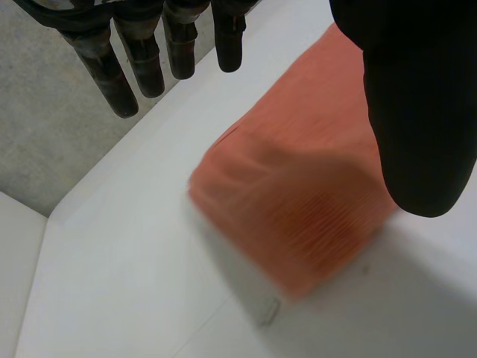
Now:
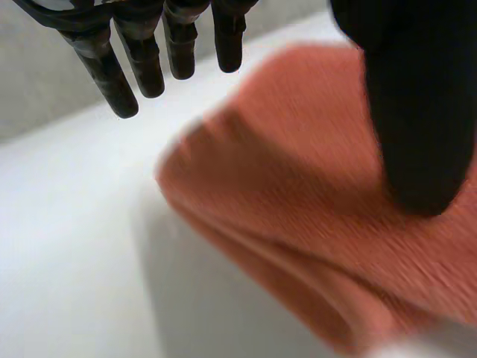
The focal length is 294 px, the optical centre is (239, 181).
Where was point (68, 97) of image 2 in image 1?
[141, 112]
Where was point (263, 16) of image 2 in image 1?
out of view
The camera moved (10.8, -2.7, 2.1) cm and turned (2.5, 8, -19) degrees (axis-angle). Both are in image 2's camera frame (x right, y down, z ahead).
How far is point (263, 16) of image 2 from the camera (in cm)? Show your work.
Same point in image 1: out of view, so can't triangulate
Depth ≈ 68.4 cm
